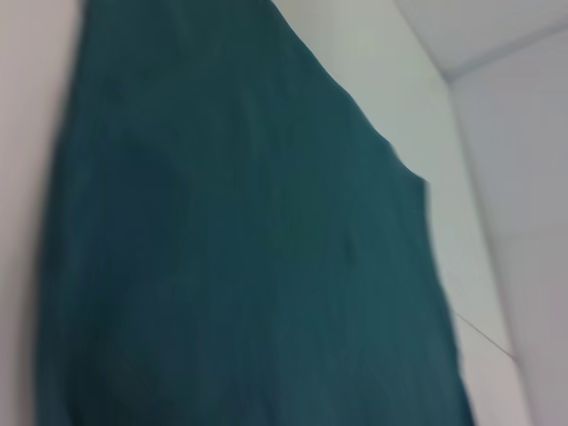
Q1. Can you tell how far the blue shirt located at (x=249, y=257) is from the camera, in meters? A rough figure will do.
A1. 0.36

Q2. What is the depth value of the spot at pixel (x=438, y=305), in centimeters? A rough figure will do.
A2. 63

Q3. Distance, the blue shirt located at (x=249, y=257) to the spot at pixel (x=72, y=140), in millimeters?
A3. 137

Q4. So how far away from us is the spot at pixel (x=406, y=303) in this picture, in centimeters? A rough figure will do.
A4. 55

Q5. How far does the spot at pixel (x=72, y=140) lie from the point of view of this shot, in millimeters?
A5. 269

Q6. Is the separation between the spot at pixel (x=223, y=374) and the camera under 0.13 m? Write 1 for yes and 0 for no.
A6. 0

